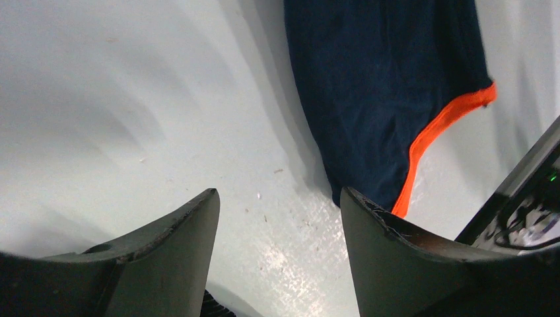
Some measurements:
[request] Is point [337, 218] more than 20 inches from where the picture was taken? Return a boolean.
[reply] False
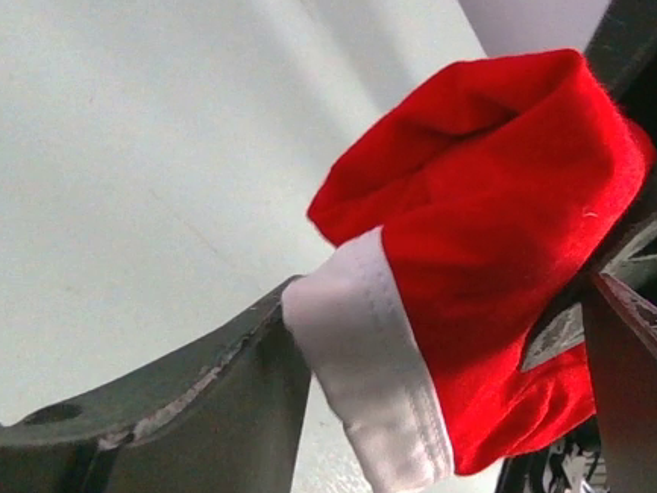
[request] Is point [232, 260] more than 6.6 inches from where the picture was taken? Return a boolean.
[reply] True
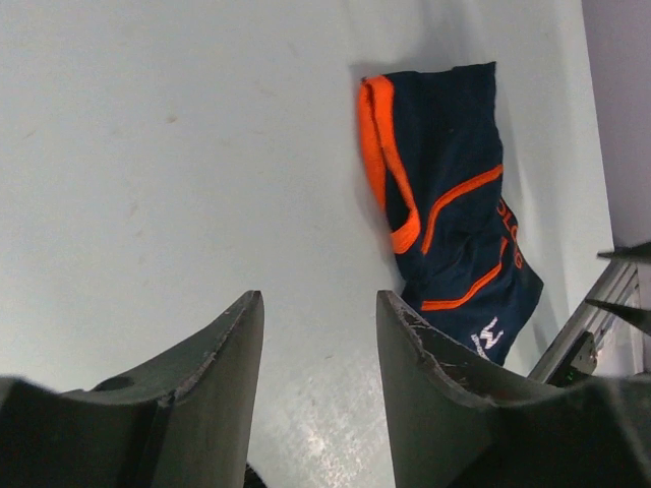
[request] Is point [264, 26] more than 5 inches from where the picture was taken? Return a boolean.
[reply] True
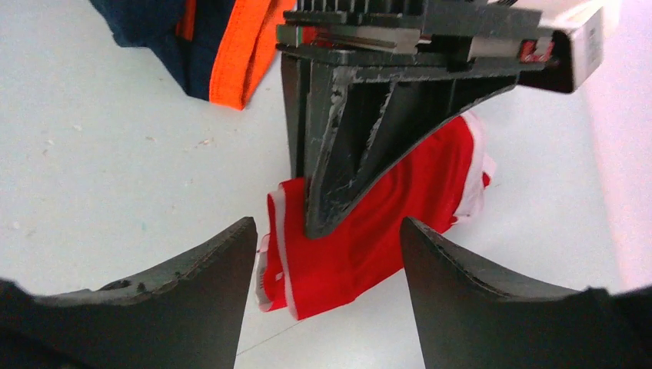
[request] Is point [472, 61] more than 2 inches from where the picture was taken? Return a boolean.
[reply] True
